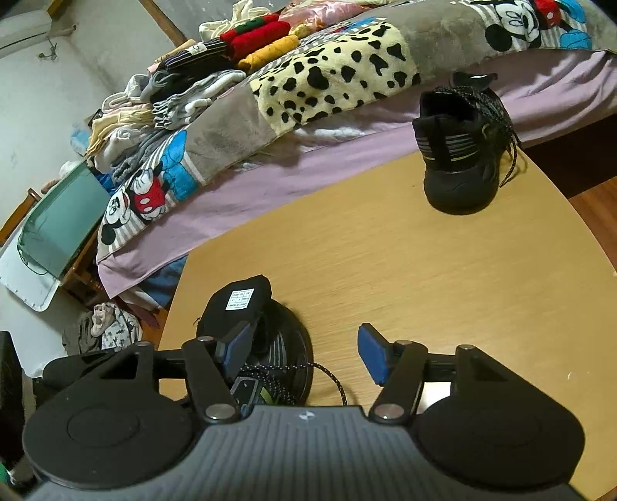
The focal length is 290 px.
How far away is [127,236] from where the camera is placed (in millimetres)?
620

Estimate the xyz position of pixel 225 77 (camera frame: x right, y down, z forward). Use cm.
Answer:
(-20.1, -46.2, 59.8)

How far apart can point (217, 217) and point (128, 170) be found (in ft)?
0.903

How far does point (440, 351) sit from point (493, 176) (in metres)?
0.213

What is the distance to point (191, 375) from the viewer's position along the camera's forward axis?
2.76 inches

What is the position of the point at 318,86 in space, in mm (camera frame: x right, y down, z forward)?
(24, -301, 432)

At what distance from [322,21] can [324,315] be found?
1245mm

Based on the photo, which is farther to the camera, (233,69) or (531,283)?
(233,69)

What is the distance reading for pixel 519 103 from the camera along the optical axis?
37.9cm

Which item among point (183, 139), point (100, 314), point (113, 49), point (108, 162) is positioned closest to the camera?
point (183, 139)

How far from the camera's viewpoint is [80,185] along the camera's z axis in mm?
1034

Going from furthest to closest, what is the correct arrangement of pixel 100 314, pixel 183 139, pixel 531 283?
pixel 100 314, pixel 183 139, pixel 531 283

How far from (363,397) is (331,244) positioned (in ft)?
0.677

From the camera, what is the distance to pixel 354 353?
0.881 feet

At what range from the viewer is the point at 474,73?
1.227 ft

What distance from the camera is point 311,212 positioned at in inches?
17.66

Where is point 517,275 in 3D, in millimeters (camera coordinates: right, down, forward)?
(205, 15, 221)

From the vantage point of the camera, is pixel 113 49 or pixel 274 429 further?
pixel 113 49

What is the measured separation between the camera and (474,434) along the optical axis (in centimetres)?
4.3

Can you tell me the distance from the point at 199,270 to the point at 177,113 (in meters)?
0.380

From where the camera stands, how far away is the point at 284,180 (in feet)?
1.749

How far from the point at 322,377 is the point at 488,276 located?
0.631 ft

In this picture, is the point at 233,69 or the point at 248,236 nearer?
the point at 248,236
